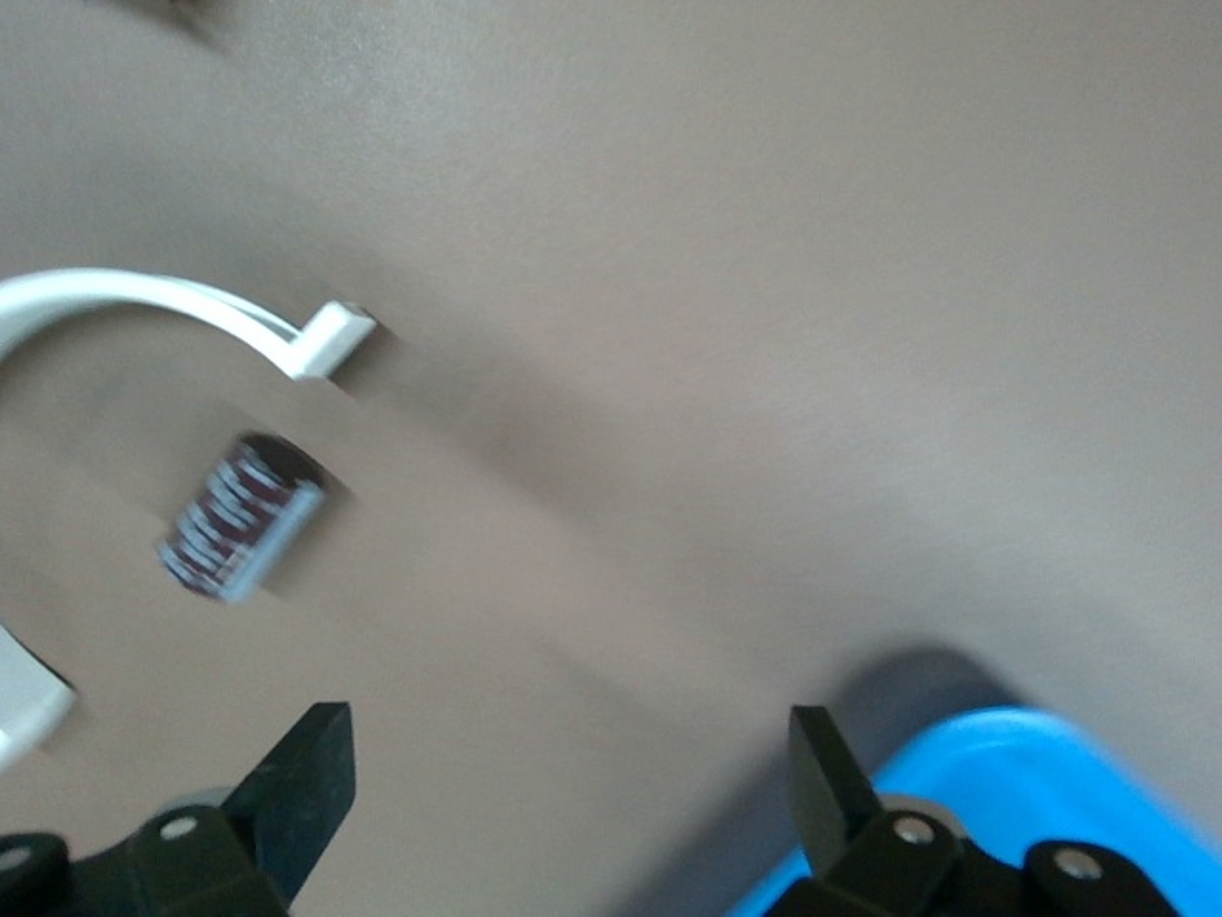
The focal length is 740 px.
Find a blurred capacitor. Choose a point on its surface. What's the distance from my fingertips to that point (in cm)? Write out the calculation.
Where the fingertips would meet: at (570, 746), depth: about 16.4 cm
Blurred capacitor: at (241, 516), depth: about 21.5 cm
Forward = object depth - fingertip depth = 21.5 - 16.4 = 5.1 cm
Right of the fingertips: about -9.9 cm
Down from the fingertips: about -4.8 cm
Distance = sqrt(forward^2 + right^2 + down^2) = sqrt(5.1^2 + (-9.9)^2 + (-4.8)^2) = 12.1 cm
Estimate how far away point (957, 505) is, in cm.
25.0
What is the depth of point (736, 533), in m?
0.251
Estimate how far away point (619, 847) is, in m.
0.278
